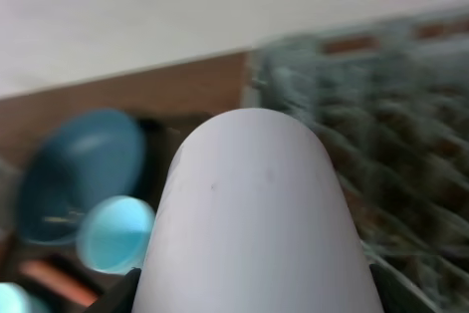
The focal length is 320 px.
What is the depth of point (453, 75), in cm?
34.3
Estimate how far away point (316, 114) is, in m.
0.394
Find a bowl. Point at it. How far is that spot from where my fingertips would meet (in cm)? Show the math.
Where the fingertips would meet: at (248, 296), depth ≈ 9.5 cm
Bowl: at (87, 163), depth ≈ 48.4 cm
Forward = object depth - fingertip depth = 48.4 - 9.5 = 38.9 cm
Right of the fingertips ≈ -24.3 cm
Down from the fingertips ≈ -5.6 cm
Distance = √(forward² + right² + down²) = √(38.9² + (-24.3)² + (-5.6)²) = 46.2 cm
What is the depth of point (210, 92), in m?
0.489
